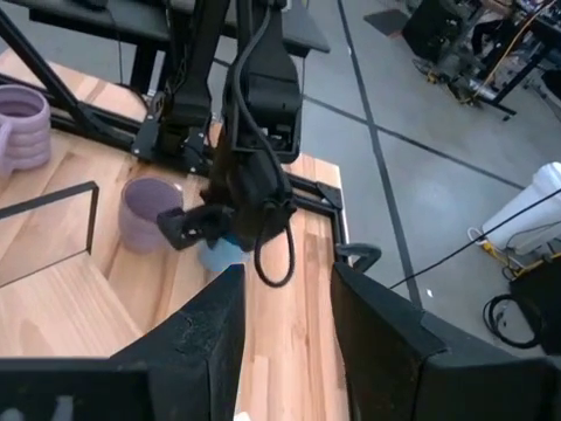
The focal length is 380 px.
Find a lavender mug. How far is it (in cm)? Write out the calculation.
Pixel: (16, 112)
Endpoints: (11, 85), (23, 168)
Apparent span = sqrt((23 - 11)**2 + (168 - 85)**2) = 84 px
Real span ~ 12.4 cm
Depth = focal length * real span / apparent span = 380 * 12.4 / 84 = 56.1 cm
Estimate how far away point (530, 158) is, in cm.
410.7
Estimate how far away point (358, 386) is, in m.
0.086
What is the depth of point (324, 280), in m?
0.706
